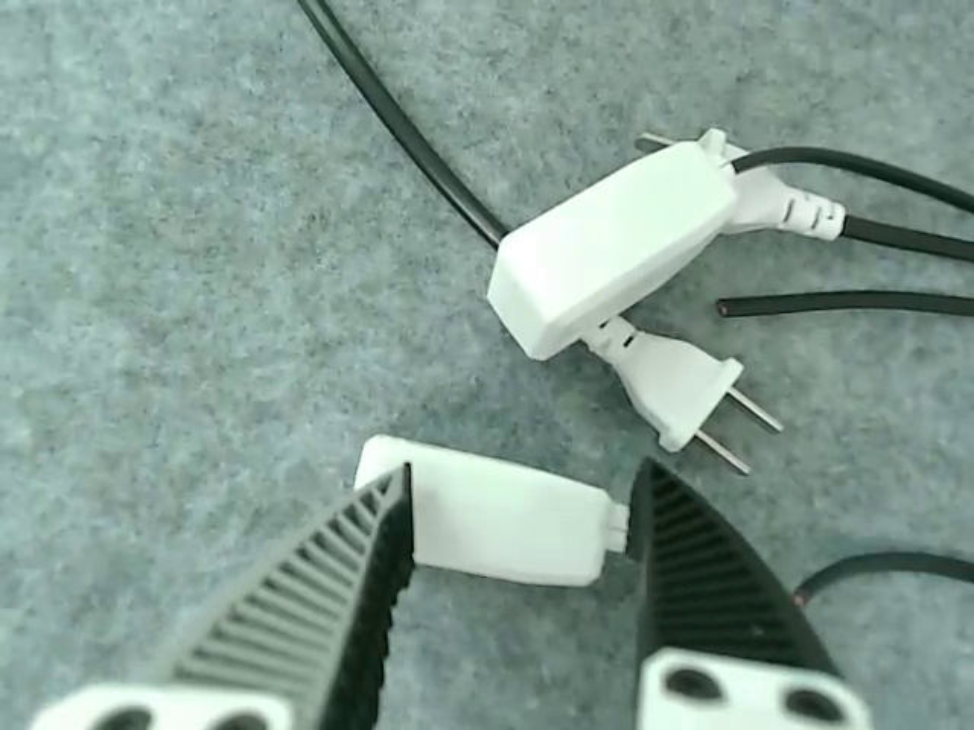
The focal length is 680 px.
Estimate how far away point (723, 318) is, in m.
0.17
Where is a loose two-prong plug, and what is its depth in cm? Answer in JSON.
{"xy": [681, 393], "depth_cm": 15.5}
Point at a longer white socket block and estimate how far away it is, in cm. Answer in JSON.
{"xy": [609, 251], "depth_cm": 13.5}
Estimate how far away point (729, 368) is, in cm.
15.5
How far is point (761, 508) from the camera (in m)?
0.17
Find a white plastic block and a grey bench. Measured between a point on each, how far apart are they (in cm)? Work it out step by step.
White plastic block: pixel (495, 533), depth ≈ 13.0 cm
Grey bench: pixel (184, 274), depth ≈ 15.5 cm
Offset in the image plane ≈ 8.7 cm
Depth offset = 15.5 - 13.0 = 2.5 cm
Distance = √(offset in the image plane² + depth offset²) = √(8.7² + 2.5²) = 9.1 cm
